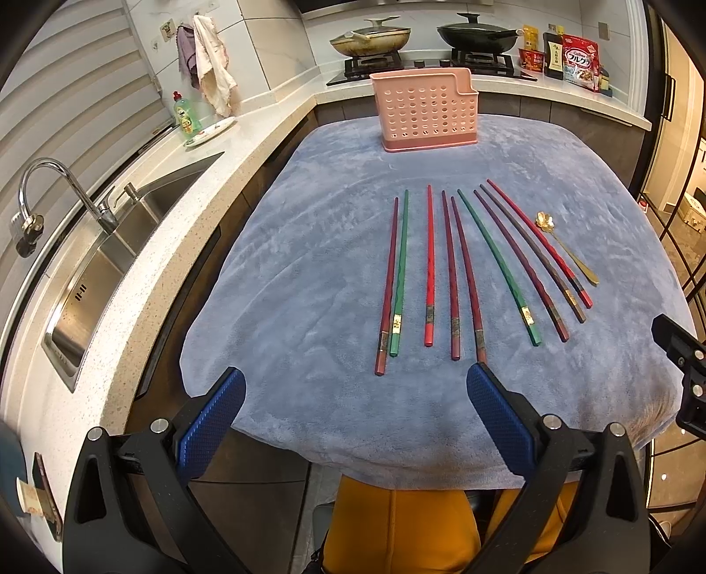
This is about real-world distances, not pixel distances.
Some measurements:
How far is it from the spot at pixel [337, 115] over to the spot at pixel [279, 303]?
77.0 centimeters
How far does the spot at pixel [405, 241] sit from the spot at pixel [580, 197]?
31.4 centimeters
How far from the camera would you say the spot at pixel [405, 241] is?
31.3 centimeters
Quick one: depth of the spot at pixel [279, 303]?
29.5 centimeters
How far is the spot at pixel [580, 197] from me, looking through this camera?
30.3 centimeters
